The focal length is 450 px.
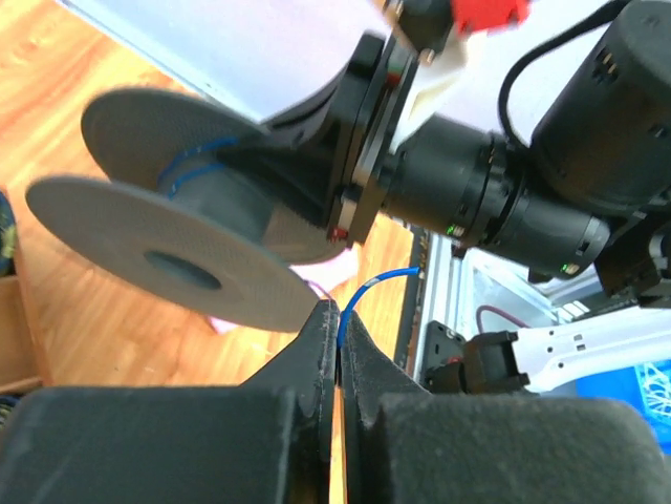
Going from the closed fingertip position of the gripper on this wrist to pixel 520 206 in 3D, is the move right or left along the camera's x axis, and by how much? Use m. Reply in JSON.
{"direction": "right", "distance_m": 0.083}

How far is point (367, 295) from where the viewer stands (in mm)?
618

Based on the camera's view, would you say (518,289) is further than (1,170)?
Yes

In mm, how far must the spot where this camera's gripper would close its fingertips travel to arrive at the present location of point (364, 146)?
75

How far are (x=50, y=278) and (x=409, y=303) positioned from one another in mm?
447

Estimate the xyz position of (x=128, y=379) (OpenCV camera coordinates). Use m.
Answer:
(-0.191, 0.117, 0.416)

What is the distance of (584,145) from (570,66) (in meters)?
0.471

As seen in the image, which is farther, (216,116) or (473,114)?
(473,114)

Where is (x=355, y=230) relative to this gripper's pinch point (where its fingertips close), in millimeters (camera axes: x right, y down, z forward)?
(10, -31, 90)

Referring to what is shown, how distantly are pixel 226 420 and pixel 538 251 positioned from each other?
209mm

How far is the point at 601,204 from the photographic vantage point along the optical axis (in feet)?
0.600

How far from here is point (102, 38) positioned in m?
0.573

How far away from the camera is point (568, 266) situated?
21.4 cm

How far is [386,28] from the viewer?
57.2 centimetres

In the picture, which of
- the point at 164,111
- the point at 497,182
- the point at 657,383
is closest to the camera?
the point at 497,182

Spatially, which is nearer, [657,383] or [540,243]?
[540,243]

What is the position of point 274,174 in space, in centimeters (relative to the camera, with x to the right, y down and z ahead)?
(-3.5, -4.4, 25.8)

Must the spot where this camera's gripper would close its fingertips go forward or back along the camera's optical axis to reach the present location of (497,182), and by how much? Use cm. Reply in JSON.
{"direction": "forward", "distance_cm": 5.4}

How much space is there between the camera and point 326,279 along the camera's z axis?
1.857ft

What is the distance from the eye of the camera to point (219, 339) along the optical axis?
0.480 m

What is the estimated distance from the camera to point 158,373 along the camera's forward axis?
0.432 meters

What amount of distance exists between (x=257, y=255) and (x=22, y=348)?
27.6 cm

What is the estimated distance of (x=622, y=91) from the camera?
0.489 ft

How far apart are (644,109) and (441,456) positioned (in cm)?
16.1

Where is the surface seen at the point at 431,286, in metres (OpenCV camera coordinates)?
(0.148, 0.053, 0.699)

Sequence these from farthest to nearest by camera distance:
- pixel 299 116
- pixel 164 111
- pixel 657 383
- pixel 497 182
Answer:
pixel 657 383
pixel 164 111
pixel 299 116
pixel 497 182
